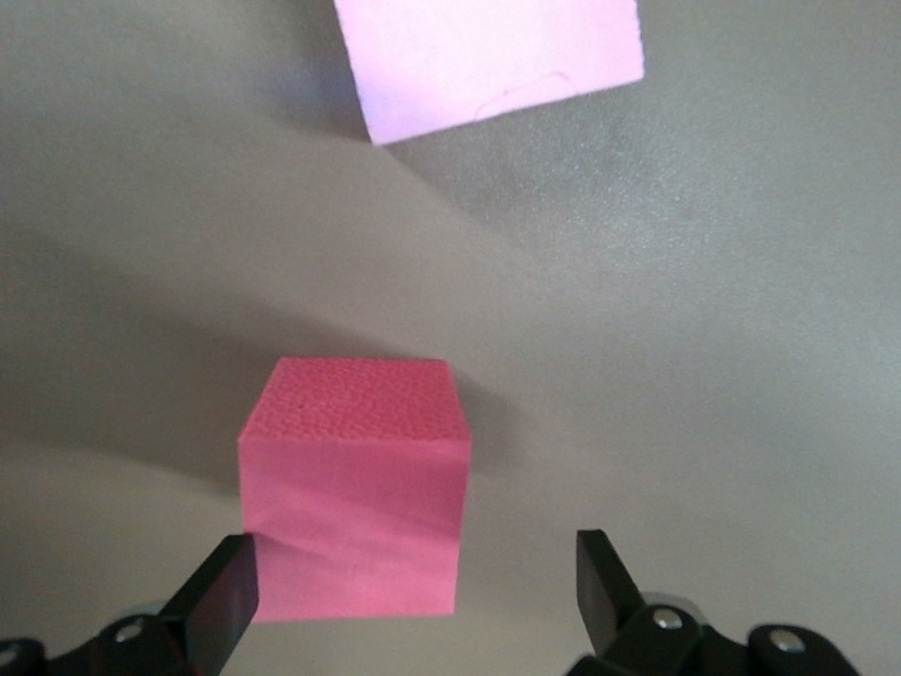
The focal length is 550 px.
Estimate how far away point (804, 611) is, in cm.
26.2
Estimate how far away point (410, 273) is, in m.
0.185
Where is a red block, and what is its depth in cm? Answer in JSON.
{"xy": [359, 480], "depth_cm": 14.2}
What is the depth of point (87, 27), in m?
0.151
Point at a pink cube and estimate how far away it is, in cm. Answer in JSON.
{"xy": [493, 58], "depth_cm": 11.5}
